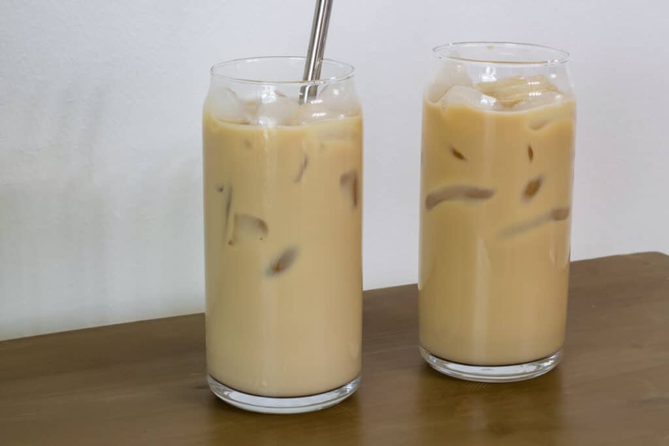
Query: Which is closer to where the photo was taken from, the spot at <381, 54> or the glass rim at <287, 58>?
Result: The glass rim at <287, 58>.
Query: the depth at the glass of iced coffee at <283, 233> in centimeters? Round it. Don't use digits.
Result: Fifty-eight centimetres.
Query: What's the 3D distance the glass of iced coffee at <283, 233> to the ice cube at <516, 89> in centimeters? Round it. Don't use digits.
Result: Twelve centimetres.
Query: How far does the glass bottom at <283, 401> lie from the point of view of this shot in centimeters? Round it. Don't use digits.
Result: Sixty centimetres.
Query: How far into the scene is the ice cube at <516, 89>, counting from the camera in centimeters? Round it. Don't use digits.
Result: Sixty-one centimetres.
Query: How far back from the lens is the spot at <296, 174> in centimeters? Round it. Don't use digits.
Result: Fifty-seven centimetres.
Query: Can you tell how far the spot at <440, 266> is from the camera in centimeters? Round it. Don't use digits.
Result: Sixty-three centimetres.
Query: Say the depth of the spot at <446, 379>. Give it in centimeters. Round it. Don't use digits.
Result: Sixty-four centimetres.
